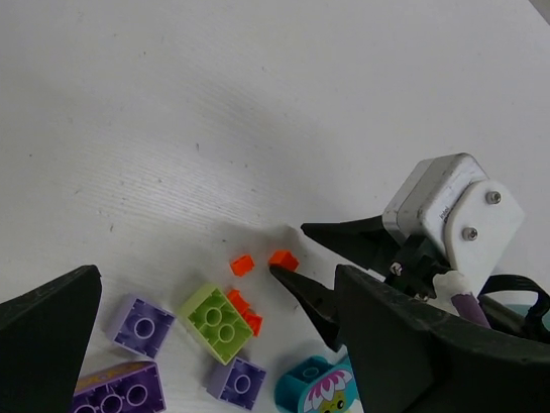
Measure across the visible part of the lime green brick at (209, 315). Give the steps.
Physical size ≈ 5.1 cm
Edges: (193, 296), (238, 350)
Size in the image = sqrt((238 - 193)^2 + (350 - 296)^2) = 70 px
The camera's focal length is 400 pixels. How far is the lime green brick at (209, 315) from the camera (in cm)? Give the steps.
Depth = focal length * physical size / size in the image = 400 * 5.1 / 70 = 29.1 cm
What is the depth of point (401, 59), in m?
0.415
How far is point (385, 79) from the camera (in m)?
0.401
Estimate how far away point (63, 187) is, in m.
0.247
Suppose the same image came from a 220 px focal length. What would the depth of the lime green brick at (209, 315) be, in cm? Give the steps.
Depth = focal length * physical size / size in the image = 220 * 5.1 / 70 = 16.0 cm
